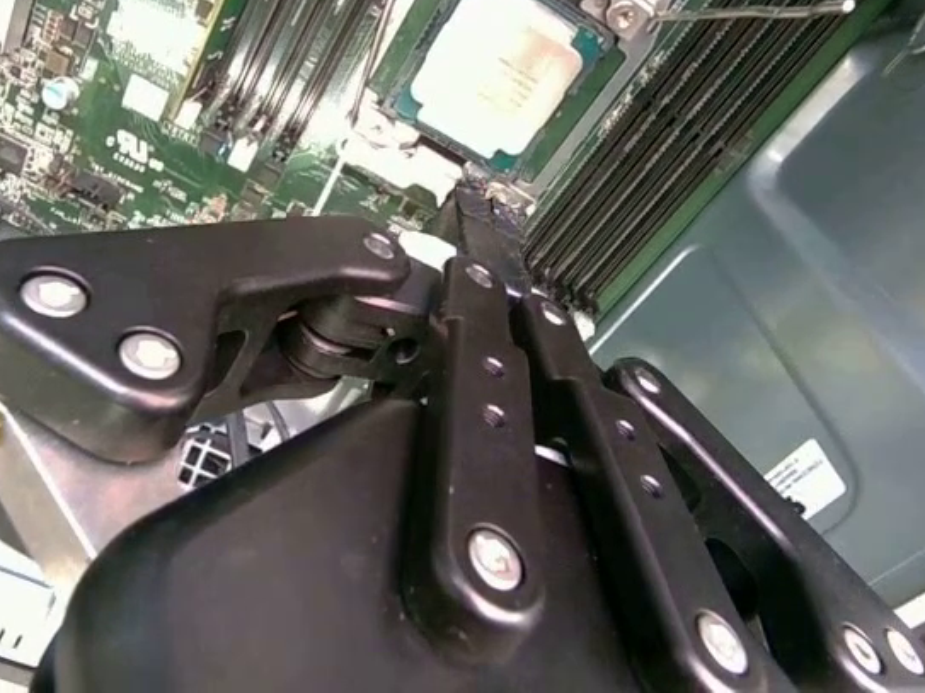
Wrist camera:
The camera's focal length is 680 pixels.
the cpu at (x=511, y=62) - width - 4.4 cm.
the cpu at (x=511, y=62) compared to the thin metal lever at (x=764, y=11), nearer - The thin metal lever.
